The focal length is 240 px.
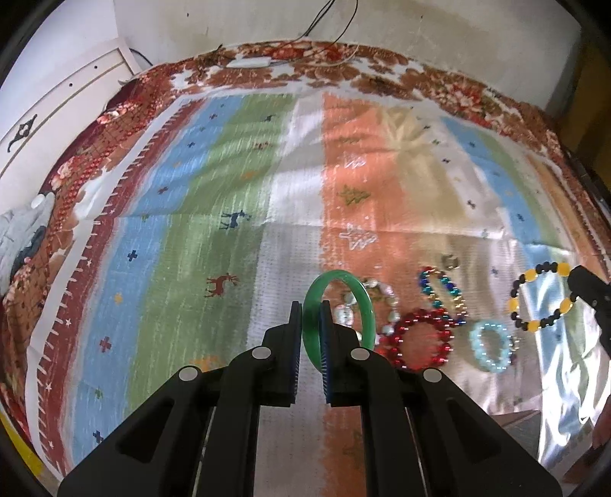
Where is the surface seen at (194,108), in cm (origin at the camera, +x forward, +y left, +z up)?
(43.9, 26.5, 33.3)

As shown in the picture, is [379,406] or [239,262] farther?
[239,262]

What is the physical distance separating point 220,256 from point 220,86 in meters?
0.55

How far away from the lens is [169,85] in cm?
52.1

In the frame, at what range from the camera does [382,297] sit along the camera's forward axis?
21.8cm

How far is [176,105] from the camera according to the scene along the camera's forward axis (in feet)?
1.49

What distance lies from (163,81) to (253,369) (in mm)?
884

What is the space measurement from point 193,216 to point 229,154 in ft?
0.42

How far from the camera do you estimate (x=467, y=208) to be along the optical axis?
0.930 ft

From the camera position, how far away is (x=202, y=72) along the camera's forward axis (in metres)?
0.55

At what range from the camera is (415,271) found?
0.23 m

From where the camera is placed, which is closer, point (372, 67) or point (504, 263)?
point (504, 263)

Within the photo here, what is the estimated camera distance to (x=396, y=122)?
0.41 metres

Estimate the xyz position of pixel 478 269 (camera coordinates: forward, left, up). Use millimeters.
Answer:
(233, -215, -25)

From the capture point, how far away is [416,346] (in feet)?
0.62

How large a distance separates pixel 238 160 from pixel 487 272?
1.238 ft

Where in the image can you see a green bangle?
[364,305]

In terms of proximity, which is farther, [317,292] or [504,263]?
[504,263]
